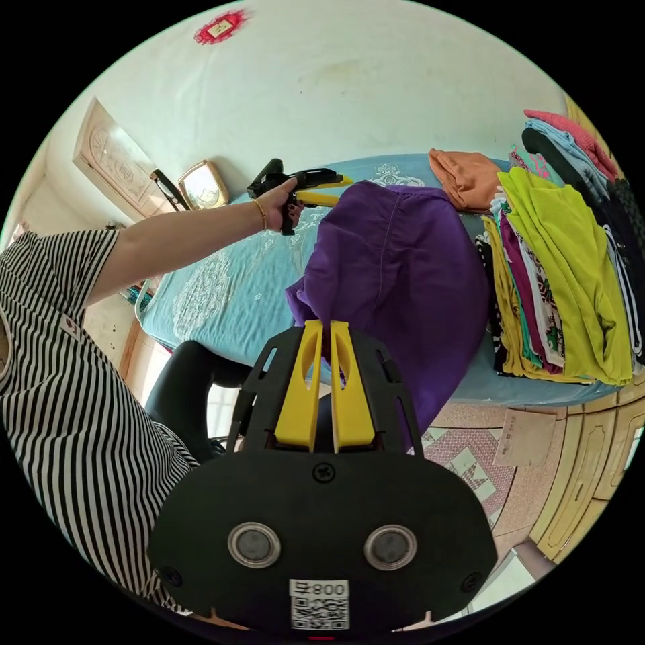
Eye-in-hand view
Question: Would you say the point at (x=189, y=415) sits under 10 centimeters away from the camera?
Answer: no

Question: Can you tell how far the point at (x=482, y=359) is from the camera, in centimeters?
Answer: ~25.8 centimeters

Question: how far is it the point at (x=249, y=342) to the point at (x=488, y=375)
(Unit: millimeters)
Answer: ~521 millimeters

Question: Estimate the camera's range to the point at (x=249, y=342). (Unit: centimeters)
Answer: ~45.3 centimeters

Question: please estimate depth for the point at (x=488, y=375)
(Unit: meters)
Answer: ~0.251 meters

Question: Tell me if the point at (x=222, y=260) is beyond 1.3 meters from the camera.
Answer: no

